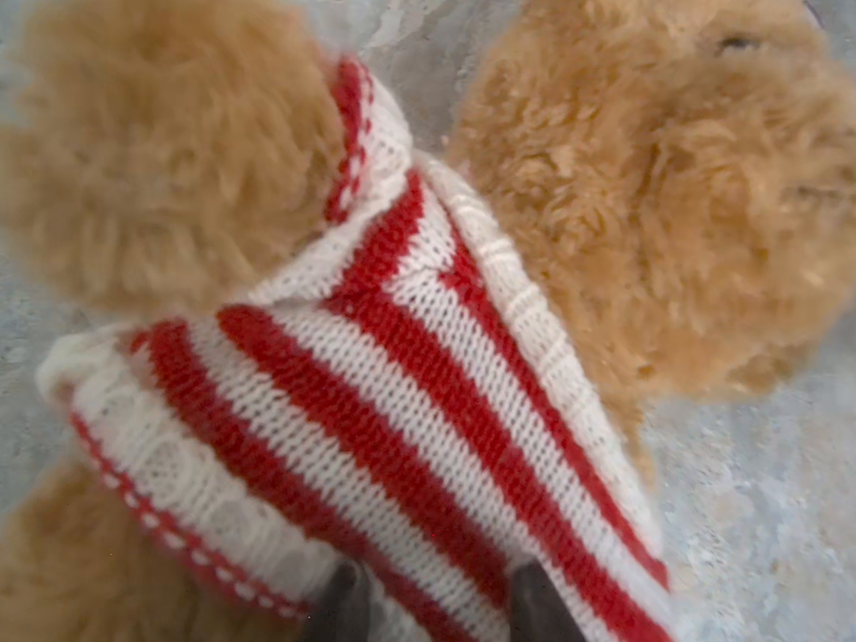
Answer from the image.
> With the gripper camera fixed, should the teddy bear be shifted right or left to centre it horizontally?
left
> The teddy bear is fixed in place; which horizontal direction should the red-and-white striped sweater at <375, 415> be shifted to reach it?
right
> Within the camera frame, is the red-and-white striped sweater at <375, 415> situated up or down from the teddy bear?
down
